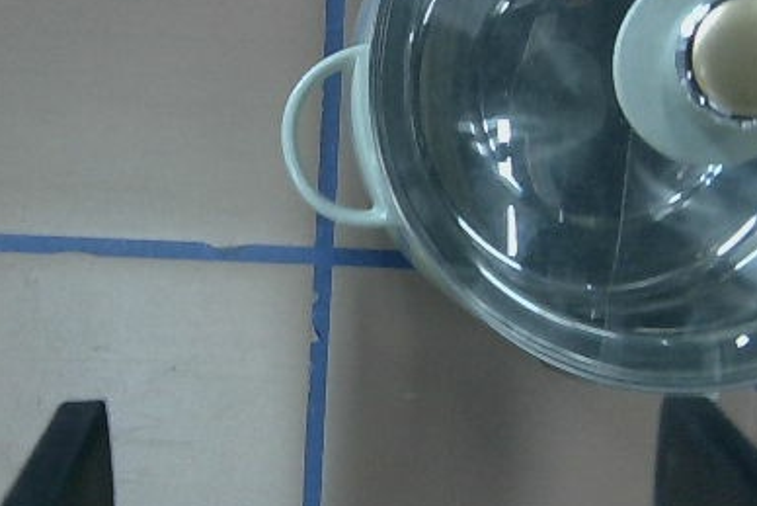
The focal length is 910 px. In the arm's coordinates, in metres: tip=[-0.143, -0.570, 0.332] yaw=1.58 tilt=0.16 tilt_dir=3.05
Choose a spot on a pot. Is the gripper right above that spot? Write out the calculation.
Pot: pixel (637, 57)
Spot straight below the gripper: (344, 245)
Gap right in the image ≈ 0.098 m
Gap up in the image ≈ 0.079 m
Image right, in the arm's axes = (cos(yaw), sin(yaw)) = (cos(1.58), sin(1.58)) = (-0.009, 1.000)
Image up, in the arm's axes = (-sin(yaw), cos(yaw)) = (-1.000, -0.009)
Move = gap right · image right + gap up · image up = 0.098 · (-0.009, 1.000) + 0.079 · (-1.000, -0.009) = (-0.080, 0.097) m
New position = tip + move = (-0.143, -0.570) + (-0.080, 0.097) = (-0.223, -0.473) m
Length of the move = √((-0.080)² + 0.097²) = 0.126 m
Lined up (within 0.02 m)? 0.126 ≥ 0.02, so no
